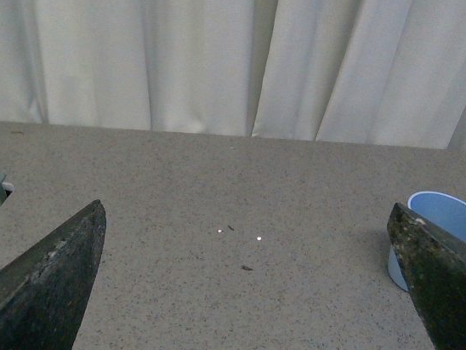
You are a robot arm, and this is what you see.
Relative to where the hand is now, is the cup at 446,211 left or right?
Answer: right
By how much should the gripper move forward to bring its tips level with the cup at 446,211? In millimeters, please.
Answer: 219
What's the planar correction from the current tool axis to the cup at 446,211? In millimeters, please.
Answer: right by 258, down by 185
